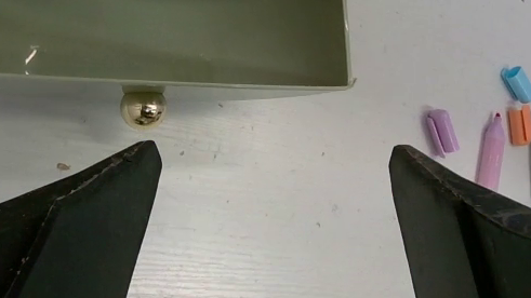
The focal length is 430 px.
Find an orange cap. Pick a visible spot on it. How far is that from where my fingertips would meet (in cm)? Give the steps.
Where the fingertips would meet: at (272, 153), depth ≈ 14.9 cm
Orange cap: at (520, 125), depth ≈ 46.7 cm
Forward = object depth - fingertip depth = 46.7 - 14.9 = 31.8 cm
Right of the fingertips ≈ 26.3 cm
Down from the fingertips ≈ 0.6 cm
Total distance = sqrt(forward^2 + right^2 + down^2) = sqrt(31.8^2 + 26.3^2 + 0.6^2) = 41.3 cm
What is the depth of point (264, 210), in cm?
31.0
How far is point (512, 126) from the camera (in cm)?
47.4
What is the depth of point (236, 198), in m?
0.300
